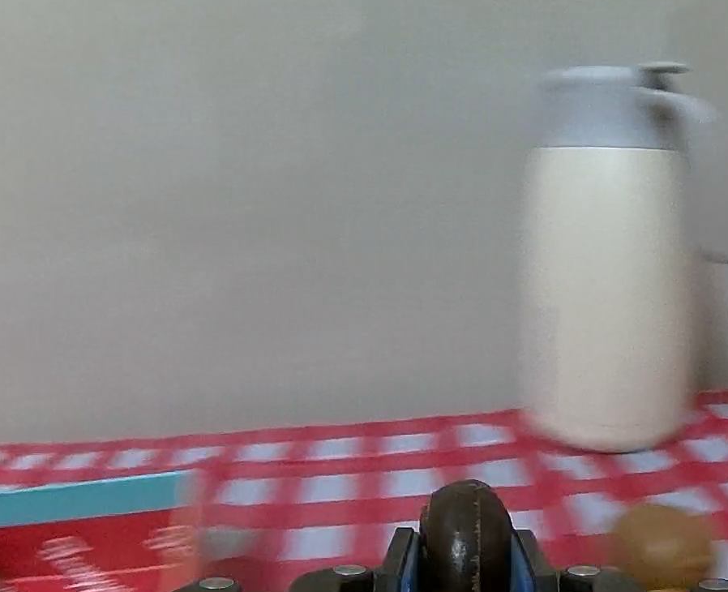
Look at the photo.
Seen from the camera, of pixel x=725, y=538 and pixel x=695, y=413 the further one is pixel x=695, y=413.
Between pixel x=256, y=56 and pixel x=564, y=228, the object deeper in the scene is pixel x=256, y=56.
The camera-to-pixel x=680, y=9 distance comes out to forty-four centimetres.
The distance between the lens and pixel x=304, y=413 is fifty-two centimetres.
